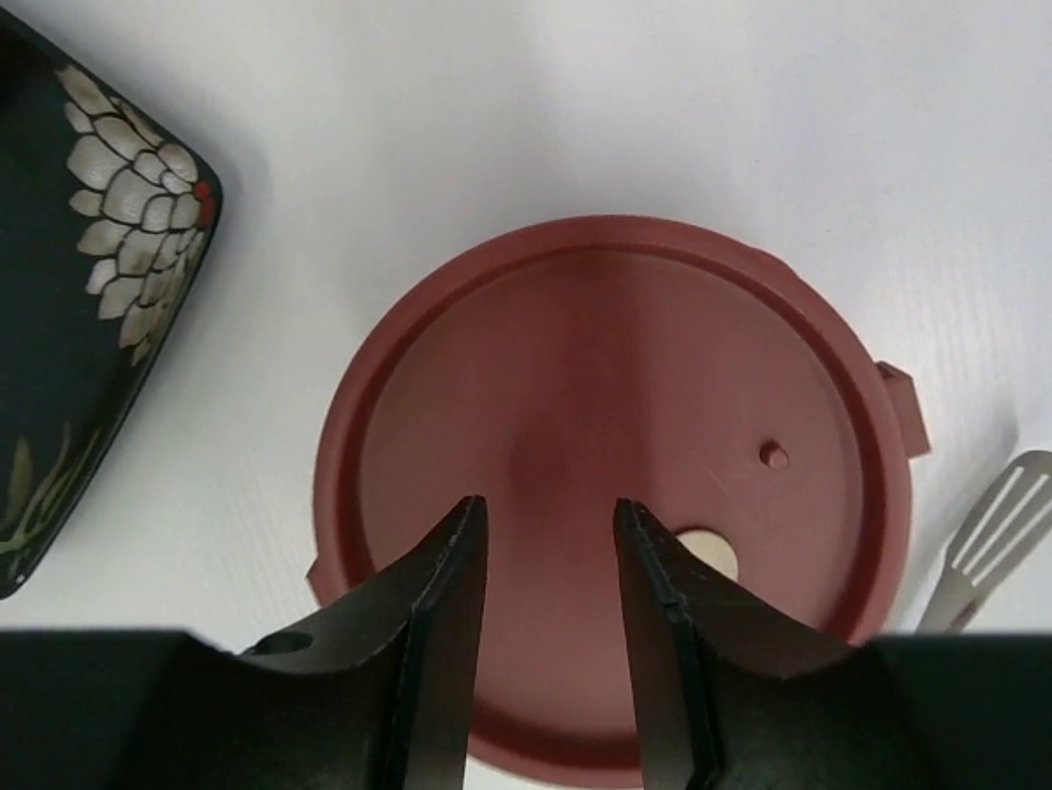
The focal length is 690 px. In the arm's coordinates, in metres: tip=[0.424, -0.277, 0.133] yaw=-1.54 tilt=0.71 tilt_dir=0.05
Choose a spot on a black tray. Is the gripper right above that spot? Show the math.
Black tray: pixel (111, 203)
Going straight down, the gripper lands at: (559, 488)
Gap right in the picture ≈ -0.163 m
Gap up in the picture ≈ 0.082 m
Picture right, in the arm's axes = (cos(yaw), sin(yaw)) = (cos(-1.54), sin(-1.54)) = (0.031, -1.000)
Picture up, in the arm's axes = (-sin(yaw), cos(yaw)) = (1.000, 0.031)
Move = gap right × picture right + gap up × picture up = -0.163 × (0.031, -1.000) + 0.082 × (1.000, 0.031) = (0.077, 0.166) m
New position = tip + move = (0.424, -0.277) + (0.077, 0.166) = (0.501, -0.111) m
Distance to move = √(0.077² + 0.166²) = 0.183 m
Lined up (within 0.02 m)? 0.183 ≥ 0.02, so no
